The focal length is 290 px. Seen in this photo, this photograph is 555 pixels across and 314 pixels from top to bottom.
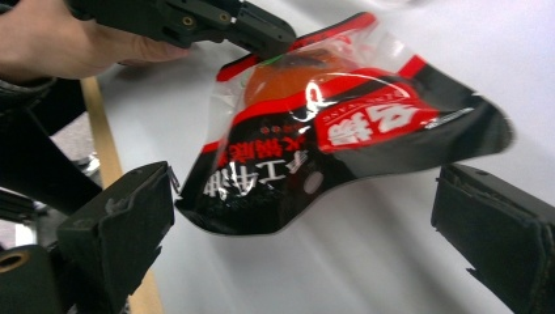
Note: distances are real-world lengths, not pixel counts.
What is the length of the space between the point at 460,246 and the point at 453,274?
0.05m

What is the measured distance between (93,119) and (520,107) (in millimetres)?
301

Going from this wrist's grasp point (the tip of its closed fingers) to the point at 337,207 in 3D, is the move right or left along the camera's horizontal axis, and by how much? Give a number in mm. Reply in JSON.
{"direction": "right", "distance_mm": 22}

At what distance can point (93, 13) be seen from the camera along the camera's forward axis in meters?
0.15

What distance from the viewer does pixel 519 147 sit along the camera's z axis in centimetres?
12.9

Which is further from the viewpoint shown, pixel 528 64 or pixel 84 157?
pixel 84 157

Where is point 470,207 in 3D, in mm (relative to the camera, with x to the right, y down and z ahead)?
(52, 14, 76)

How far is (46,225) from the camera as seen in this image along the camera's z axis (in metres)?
1.12

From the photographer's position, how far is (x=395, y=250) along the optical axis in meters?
0.13

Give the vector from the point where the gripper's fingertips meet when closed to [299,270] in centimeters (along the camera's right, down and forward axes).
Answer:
(0.2, 4.9, 2.6)

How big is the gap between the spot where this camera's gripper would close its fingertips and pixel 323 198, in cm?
4.3

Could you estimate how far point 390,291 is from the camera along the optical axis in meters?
0.12

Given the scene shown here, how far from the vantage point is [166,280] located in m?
0.16

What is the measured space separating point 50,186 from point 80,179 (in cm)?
3.6

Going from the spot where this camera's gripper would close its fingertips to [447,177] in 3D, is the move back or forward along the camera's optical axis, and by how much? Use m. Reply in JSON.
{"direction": "back", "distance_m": 0.026}

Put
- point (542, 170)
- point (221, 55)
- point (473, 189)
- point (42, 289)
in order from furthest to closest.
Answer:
point (221, 55)
point (542, 170)
point (473, 189)
point (42, 289)

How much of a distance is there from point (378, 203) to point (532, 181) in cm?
6.4

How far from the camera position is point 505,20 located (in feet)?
0.53

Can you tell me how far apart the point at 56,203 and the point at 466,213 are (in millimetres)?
489

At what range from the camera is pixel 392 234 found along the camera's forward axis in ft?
0.43

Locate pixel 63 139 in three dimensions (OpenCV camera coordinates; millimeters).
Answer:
(-1073, -87, 1419)

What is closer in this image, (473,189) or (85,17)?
(473,189)

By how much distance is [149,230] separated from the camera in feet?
0.25

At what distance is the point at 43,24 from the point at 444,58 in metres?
0.25

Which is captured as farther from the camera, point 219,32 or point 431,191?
point 219,32

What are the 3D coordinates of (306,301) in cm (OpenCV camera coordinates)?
(1.4, 6.7, 13.1)

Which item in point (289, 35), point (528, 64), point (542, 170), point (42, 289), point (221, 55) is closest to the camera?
point (42, 289)
